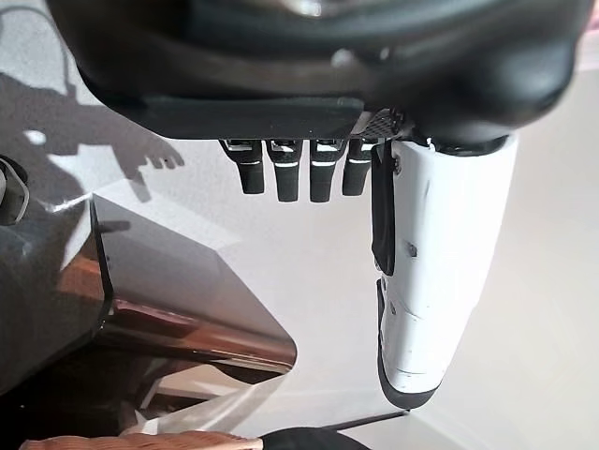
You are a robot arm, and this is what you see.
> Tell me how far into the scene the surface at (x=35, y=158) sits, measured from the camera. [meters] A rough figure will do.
0.45 meters
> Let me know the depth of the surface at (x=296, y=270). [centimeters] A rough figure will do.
90 centimeters
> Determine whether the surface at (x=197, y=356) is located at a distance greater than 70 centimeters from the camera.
no
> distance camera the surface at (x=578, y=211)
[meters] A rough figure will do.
1.11 meters
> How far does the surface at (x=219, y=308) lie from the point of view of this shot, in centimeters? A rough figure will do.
40 centimeters
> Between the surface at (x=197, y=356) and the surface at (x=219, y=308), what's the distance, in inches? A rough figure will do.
3 inches
